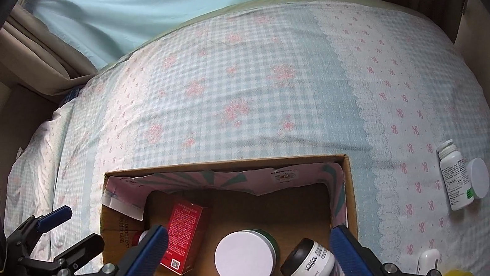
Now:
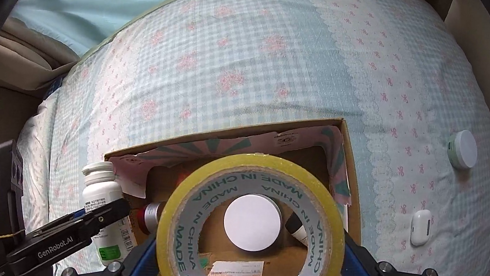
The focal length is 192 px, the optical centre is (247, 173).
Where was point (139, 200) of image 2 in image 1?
[136, 222]
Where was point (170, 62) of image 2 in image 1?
[179, 87]
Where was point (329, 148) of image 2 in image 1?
[331, 186]
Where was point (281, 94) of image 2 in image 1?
[285, 127]
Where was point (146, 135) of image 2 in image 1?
[150, 159]
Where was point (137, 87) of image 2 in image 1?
[146, 109]
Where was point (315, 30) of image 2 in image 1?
[324, 60]
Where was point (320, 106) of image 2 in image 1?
[326, 140]
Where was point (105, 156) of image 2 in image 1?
[106, 175]
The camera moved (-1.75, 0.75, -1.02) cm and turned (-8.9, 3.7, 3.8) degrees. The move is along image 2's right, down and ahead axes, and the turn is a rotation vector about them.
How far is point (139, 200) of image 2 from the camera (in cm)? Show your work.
Match in image 1: (136, 222)
Lens distortion: too large to triangulate
Estimated depth ≈ 27.5 cm
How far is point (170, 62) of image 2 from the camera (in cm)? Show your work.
Match in image 1: (179, 87)
Lens distortion: too large to triangulate
Estimated depth ≈ 31.9 cm
